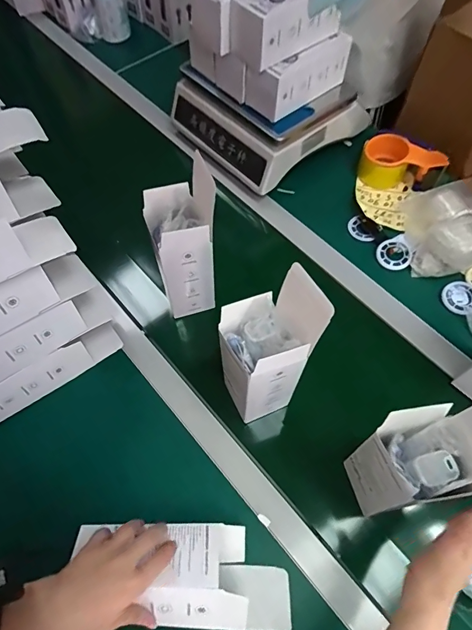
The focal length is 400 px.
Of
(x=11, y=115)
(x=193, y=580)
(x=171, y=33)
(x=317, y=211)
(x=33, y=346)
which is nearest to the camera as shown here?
(x=193, y=580)

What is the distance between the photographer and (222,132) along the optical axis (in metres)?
0.770

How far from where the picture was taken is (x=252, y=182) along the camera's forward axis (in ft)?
2.447

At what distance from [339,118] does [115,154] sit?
1.148m

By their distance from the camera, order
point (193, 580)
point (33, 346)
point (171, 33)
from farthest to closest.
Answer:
point (171, 33)
point (33, 346)
point (193, 580)

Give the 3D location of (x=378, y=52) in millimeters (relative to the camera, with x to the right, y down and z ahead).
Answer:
(265, -486, 830)

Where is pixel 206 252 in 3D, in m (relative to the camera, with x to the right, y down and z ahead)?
(-0.040, -0.080, 0.536)

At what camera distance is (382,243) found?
0.715m

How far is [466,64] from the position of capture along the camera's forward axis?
766 mm

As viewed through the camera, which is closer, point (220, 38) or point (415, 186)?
point (220, 38)

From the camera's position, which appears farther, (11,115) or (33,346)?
(33,346)

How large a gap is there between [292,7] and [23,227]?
486 millimetres

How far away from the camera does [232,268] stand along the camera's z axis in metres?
1.043

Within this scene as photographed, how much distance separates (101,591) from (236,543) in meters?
0.194

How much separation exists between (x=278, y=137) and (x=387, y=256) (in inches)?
10.54

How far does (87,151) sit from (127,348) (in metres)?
1.309

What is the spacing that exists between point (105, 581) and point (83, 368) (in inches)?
12.82

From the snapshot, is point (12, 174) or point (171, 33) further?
point (171, 33)

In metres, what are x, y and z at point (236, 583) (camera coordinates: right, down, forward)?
(0.001, 0.320, 0.440)

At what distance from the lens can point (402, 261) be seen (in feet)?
2.276

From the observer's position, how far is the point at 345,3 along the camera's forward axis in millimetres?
775

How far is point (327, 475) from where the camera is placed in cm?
75.2

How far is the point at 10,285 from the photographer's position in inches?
17.37
